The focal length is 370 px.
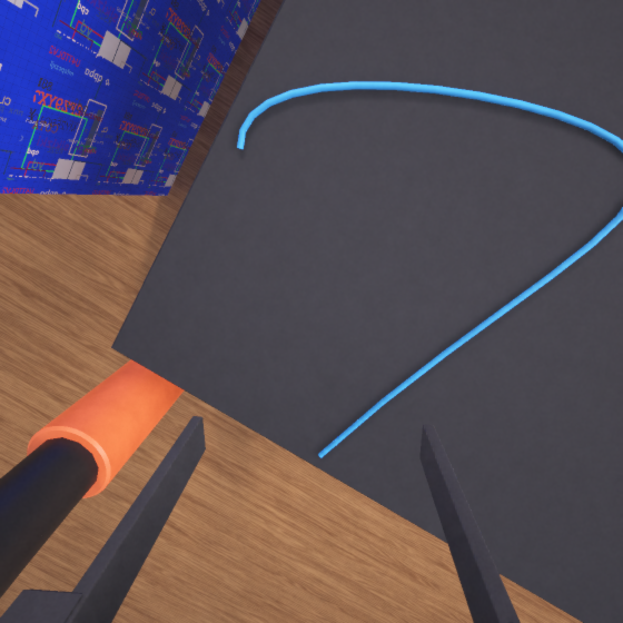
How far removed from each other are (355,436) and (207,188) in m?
0.270

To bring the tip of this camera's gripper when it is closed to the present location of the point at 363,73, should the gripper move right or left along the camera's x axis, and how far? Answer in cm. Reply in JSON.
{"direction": "right", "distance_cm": 3.9}

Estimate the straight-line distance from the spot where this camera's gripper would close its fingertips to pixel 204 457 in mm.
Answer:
1238

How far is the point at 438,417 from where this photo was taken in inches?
14.06

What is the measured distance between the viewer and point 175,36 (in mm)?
661

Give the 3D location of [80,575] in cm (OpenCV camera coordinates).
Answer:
(-91.6, 104.9, 146.9)

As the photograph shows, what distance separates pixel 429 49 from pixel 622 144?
6.26 inches

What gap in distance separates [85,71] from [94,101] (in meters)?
0.053

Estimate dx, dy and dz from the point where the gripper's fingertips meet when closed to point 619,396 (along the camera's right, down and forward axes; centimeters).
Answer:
(28.1, 2.3, 17.7)

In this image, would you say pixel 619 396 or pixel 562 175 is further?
pixel 619 396

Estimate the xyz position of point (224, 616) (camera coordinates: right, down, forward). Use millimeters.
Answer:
(-349, 1220, 1478)

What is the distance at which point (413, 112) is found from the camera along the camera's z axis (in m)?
0.283

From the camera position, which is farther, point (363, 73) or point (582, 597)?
point (582, 597)

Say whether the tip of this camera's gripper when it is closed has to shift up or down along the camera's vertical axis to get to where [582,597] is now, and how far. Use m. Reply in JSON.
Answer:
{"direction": "down", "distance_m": 0.262}

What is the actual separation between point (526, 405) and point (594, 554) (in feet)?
0.655

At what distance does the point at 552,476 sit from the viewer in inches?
14.45

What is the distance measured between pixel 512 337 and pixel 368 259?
0.146 m

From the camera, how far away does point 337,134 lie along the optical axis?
291mm

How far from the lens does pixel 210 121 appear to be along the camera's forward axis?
0.949 metres

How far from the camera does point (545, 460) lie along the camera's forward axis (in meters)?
0.362

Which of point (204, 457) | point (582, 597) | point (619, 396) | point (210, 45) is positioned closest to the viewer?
point (619, 396)

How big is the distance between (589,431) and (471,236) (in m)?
0.223

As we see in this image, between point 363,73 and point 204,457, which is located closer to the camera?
point 363,73

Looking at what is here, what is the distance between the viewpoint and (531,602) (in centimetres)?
133.9

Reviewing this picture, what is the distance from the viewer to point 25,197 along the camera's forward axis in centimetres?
104.2

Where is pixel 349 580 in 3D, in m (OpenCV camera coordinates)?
(0.142, 0.996, 1.372)

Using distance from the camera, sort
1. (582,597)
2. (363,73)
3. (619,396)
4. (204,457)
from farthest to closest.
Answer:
(204,457) > (582,597) > (619,396) > (363,73)
